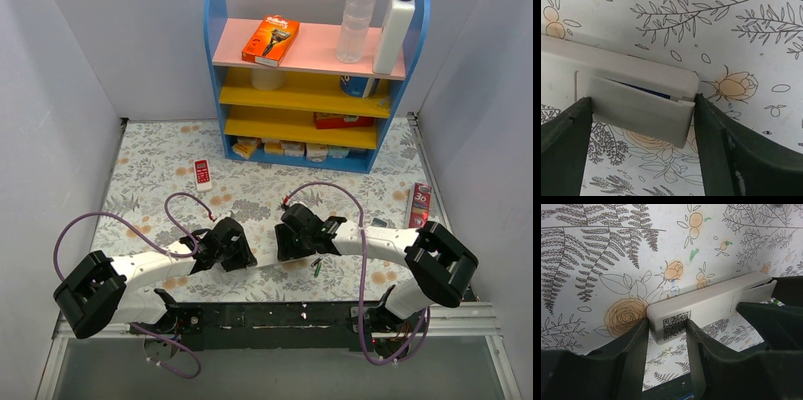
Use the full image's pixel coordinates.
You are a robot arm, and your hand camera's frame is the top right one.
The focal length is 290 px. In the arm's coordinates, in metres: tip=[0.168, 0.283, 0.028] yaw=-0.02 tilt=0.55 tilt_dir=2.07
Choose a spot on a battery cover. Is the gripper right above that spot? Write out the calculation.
Battery cover: pixel (634, 100)
Where the gripper would land: (642, 104)
Gap right in the image: about -0.002 m
Gap up in the image: about 0.005 m
Image right, in the arm's axes = (cos(yaw), sin(yaw)) = (cos(-0.02), sin(-0.02)) = (1.000, -0.020)
Image up, in the arm's axes = (-sin(yaw), cos(yaw)) = (0.020, 1.000)
Move = gap right * image right + gap up * image up = -0.002 * (1.000, -0.020) + 0.005 * (0.020, 1.000) = (-0.002, 0.005) m
New position = tip + move = (0.168, 0.283) + (-0.002, 0.005) = (0.166, 0.288) m
Distance to move = sqrt((-0.002)^2 + 0.005^2) = 0.005 m
Lined up (within 0.02 m)? 0.005 < 0.02, so yes
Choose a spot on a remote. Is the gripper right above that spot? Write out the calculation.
Remote: pixel (542, 60)
Where the gripper would land: (642, 104)
Gap right in the image: about -0.053 m
Gap up in the image: about 0.021 m
Image right, in the arm's axes = (cos(yaw), sin(yaw)) = (cos(-0.02), sin(-0.02)) = (1.000, -0.020)
Image up, in the arm's axes = (-sin(yaw), cos(yaw)) = (0.020, 1.000)
Move = gap right * image right + gap up * image up = -0.053 * (1.000, -0.020) + 0.021 * (0.020, 1.000) = (-0.053, 0.022) m
New position = tip + move = (0.168, 0.283) + (-0.053, 0.022) = (0.115, 0.305) m
Distance to move = sqrt((-0.053)^2 + 0.022^2) = 0.057 m
Lined up (within 0.02 m)? 0.057 >= 0.02, so no
